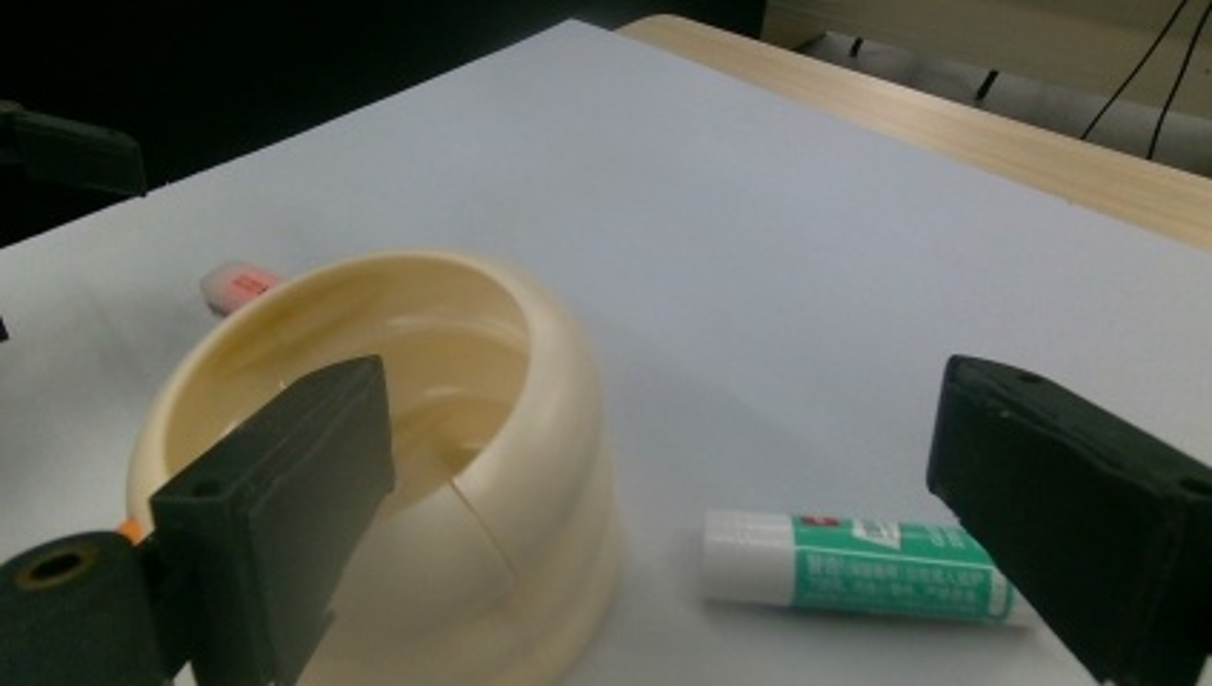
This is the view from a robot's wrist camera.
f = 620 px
Between the white cap at (x=750, y=558) and the cream ribbed cup at (x=550, y=464), the distance is 0.08 meters.
Between the white cap and the cream ribbed cup, the one closer to the camera is the cream ribbed cup.
